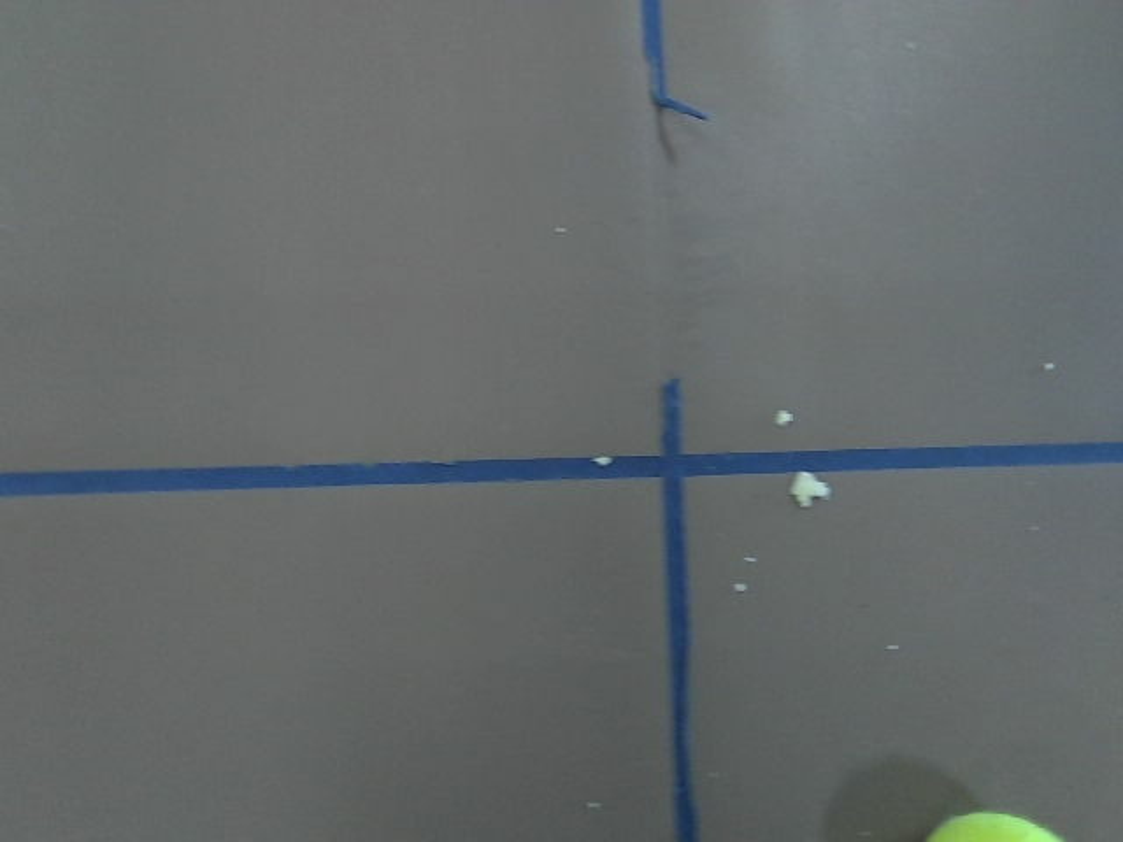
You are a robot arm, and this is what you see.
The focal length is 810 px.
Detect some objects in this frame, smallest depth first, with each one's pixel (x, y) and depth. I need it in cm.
blue tape: [676, 549], 36.2 cm
white crumb: [804, 488], 37.1 cm
blue tape: [1087, 453], 38.8 cm
blue tape: [657, 85], 39.1 cm

